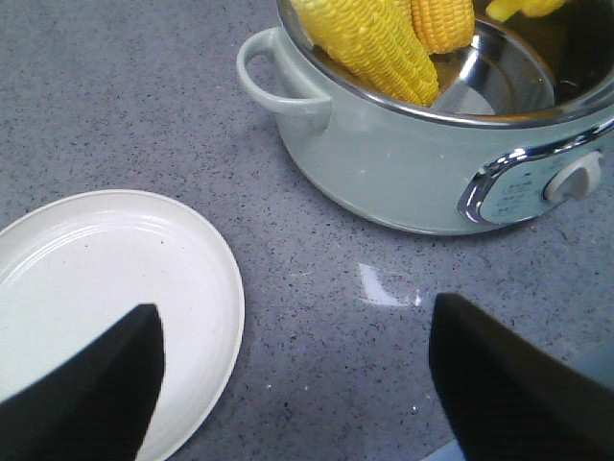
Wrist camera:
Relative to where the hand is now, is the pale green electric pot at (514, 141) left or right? right
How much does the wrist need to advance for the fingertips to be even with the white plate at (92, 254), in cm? 20.6 centimetres
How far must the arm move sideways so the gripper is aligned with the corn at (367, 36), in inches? right 1.6 inches
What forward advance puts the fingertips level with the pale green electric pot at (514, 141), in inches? 5.7 inches
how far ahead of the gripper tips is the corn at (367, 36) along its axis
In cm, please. 17.2 centimetres
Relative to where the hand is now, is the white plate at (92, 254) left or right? left
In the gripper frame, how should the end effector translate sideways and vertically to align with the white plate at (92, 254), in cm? left 14.2 centimetres, down 8.2 centimetres
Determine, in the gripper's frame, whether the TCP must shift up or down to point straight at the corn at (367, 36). up
